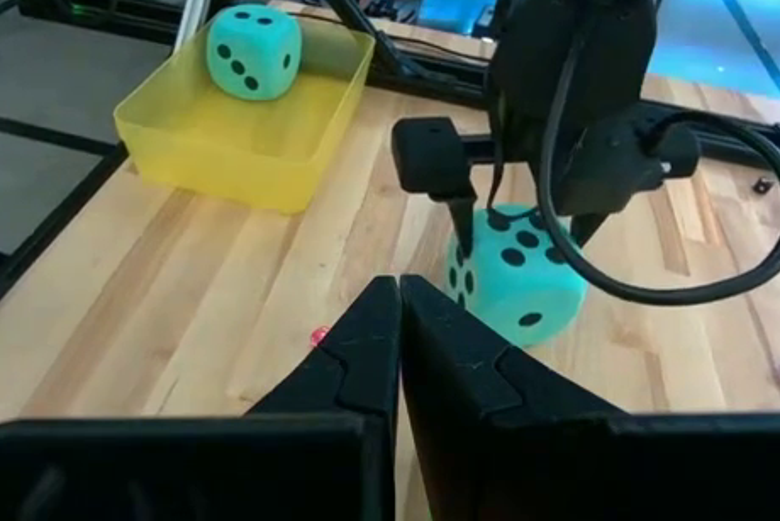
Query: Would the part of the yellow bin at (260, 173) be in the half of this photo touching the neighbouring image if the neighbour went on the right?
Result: no
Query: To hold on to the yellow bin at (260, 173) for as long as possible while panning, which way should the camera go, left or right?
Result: left
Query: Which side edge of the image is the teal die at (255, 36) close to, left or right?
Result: left
